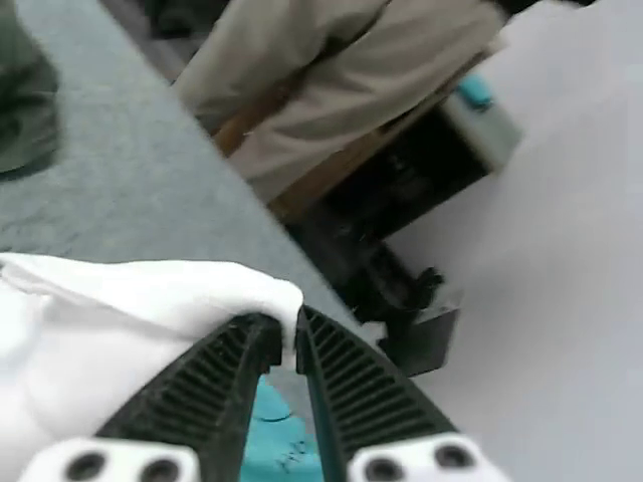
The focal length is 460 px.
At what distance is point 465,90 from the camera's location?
1391 mm

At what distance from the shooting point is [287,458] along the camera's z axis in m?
0.419

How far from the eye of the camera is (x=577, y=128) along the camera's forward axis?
126.7 cm

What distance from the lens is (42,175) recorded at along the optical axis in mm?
430

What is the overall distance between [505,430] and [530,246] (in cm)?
56.5

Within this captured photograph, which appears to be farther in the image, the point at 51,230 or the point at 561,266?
the point at 561,266

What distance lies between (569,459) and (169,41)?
5.613ft

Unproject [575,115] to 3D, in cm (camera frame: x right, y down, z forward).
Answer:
(72.2, -33.2, 127.6)

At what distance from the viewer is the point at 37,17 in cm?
52.2

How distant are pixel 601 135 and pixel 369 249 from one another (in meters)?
0.780

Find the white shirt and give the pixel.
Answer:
[142, 302]

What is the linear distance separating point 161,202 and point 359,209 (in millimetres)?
1222

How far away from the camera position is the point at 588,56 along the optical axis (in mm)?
1259

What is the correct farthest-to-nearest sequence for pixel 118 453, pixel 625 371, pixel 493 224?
pixel 493 224 → pixel 625 371 → pixel 118 453

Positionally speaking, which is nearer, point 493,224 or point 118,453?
point 118,453

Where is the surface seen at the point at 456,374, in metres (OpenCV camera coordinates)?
(0.347, 0.344, 1.129)

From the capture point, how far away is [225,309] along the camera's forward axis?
0.391ft

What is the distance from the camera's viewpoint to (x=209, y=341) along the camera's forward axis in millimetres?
106
